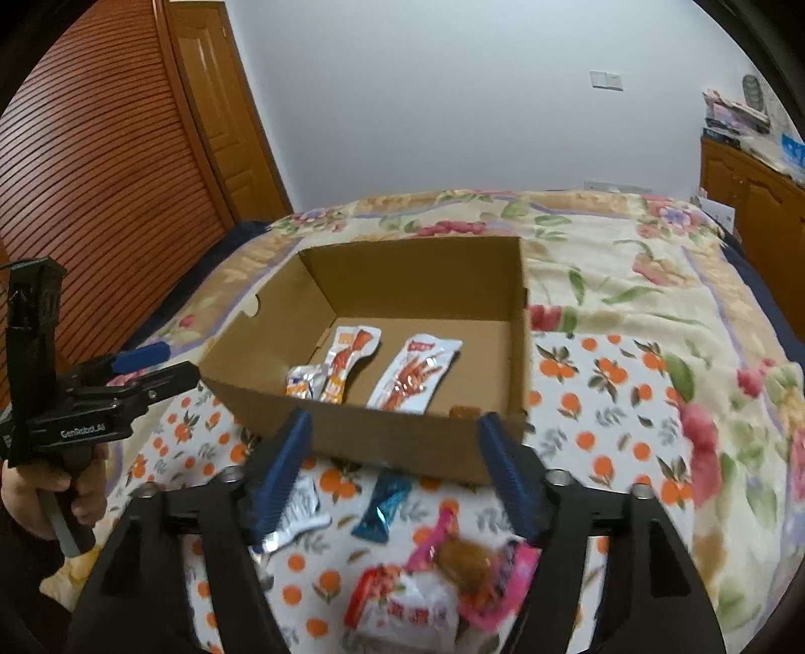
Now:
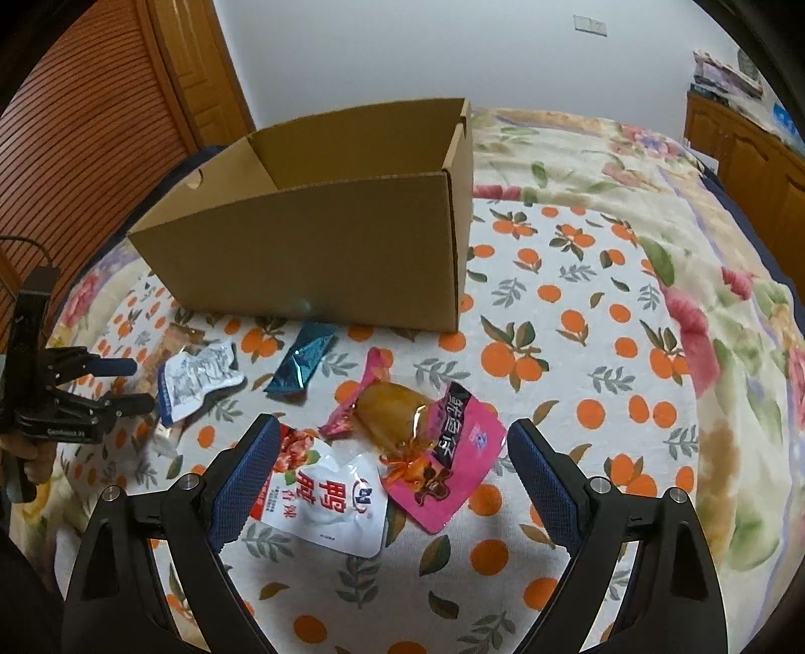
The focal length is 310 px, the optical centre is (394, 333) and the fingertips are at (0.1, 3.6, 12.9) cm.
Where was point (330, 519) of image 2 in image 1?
[415, 630]
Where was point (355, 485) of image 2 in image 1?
[435, 608]
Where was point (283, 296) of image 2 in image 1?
[358, 451]
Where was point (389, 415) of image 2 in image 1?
[463, 565]
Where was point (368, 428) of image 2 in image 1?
[445, 570]
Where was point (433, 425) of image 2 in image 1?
[494, 569]
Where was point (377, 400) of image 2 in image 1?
[454, 555]
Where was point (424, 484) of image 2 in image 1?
[485, 605]
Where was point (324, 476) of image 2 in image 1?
[412, 603]
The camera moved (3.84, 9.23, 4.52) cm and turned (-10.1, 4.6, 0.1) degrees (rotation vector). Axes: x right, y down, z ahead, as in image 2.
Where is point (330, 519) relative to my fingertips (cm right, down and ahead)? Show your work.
In image 1: (415, 630)
Lens distortion: too large to triangulate
Depth by eye ≈ 15.0 cm
Right of the camera ≈ -3.6 cm
Down from the camera ≈ 10.5 cm
From the fingertips = (right, down, depth) - fingertips = (-3.6, 10.5, 15.0) - (0.1, 3.6, 12.9) = (-3.7, 6.9, 2.1) cm
Would the fingertips close on that exact spot? no
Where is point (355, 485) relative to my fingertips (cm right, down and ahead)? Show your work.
In image 1: (435, 608)
Lens distortion: too large to triangulate
Depth by eye ≈ 15.5 cm
Right of the camera ≈ -2.1 cm
Down from the camera ≈ 8.4 cm
From the fingertips = (right, down, depth) - fingertips = (-2.1, 8.4, 15.5) - (0.1, 3.6, 12.9) = (-2.2, 4.8, 2.6) cm
Would the fingertips close on that exact spot? no
